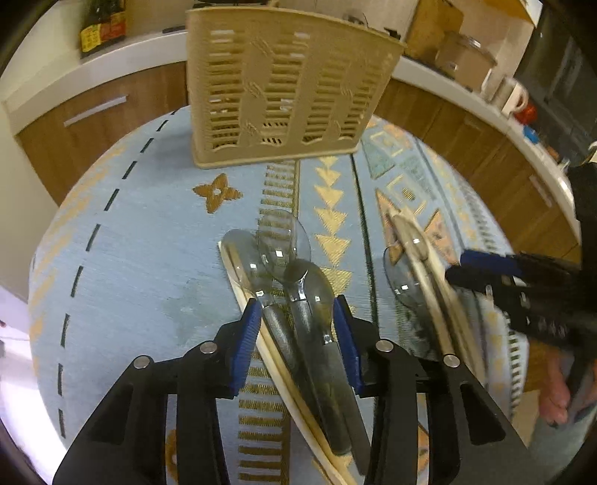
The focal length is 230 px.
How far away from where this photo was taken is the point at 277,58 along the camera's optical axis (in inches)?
4.84

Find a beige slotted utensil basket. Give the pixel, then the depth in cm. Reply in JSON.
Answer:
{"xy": [284, 86], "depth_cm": 14.7}

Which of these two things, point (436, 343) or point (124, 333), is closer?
point (124, 333)

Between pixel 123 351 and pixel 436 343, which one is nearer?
pixel 123 351

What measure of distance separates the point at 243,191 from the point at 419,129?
56.9 centimetres

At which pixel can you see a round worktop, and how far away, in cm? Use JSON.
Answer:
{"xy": [131, 261], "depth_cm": 13.6}

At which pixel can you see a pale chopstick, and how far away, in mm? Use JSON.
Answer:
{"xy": [239, 284], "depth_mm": 145}

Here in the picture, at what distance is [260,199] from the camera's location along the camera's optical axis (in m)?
0.19

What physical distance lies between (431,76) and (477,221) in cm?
35.8

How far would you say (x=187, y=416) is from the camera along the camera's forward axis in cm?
4.5

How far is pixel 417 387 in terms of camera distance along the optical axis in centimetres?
6.4

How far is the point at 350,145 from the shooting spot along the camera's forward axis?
242mm

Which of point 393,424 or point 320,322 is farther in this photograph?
point 320,322

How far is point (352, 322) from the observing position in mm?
93

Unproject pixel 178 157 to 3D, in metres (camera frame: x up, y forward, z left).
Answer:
(0.090, 0.195, 0.120)

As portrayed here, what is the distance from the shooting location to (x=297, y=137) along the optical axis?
0.20m

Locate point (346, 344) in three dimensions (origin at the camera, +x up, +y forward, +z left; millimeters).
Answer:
(-41, 89, -20)

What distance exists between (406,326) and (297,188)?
5.86 inches

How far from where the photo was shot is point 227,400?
0.11 metres

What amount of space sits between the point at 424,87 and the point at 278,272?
20.84 inches
